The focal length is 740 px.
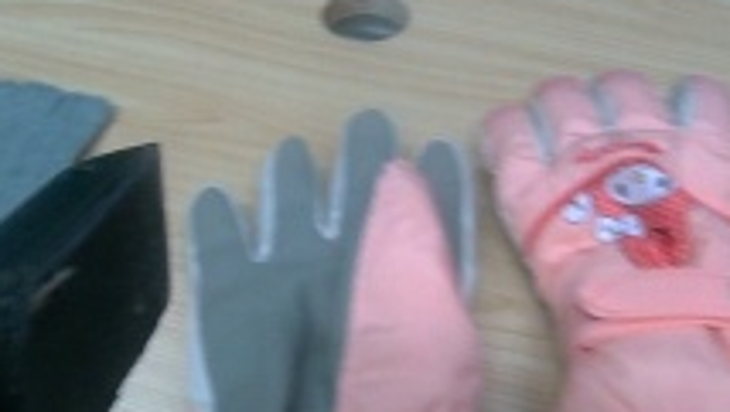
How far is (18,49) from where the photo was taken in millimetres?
394

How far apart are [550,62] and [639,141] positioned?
0.12 meters

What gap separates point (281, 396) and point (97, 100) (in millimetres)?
203

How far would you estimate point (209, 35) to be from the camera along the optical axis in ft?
1.32

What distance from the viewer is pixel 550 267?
0.27 metres

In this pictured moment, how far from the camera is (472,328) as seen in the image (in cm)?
23.0

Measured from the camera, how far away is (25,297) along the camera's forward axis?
0.213 feet

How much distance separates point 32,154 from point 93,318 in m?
0.28

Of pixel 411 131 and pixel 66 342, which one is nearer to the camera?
pixel 66 342

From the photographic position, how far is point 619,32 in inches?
15.92

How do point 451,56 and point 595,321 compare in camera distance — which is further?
point 451,56

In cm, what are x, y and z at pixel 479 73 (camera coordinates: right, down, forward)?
(6.0, -7.0, 38.1)

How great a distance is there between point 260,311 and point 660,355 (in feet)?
0.41

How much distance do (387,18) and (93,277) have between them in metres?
0.36

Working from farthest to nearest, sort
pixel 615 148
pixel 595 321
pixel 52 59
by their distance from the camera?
pixel 52 59, pixel 615 148, pixel 595 321

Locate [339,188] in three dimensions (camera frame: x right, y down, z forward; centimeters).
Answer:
(-1.0, -0.7, 29.1)

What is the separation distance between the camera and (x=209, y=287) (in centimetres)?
26.2

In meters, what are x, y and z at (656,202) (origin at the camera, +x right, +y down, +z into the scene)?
(0.103, -0.001, 0.259)

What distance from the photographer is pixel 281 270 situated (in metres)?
0.26

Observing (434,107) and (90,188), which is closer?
(90,188)

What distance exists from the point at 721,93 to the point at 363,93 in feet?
0.54

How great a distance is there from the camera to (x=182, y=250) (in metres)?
0.31

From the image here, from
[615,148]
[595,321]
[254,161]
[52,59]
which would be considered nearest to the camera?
[595,321]
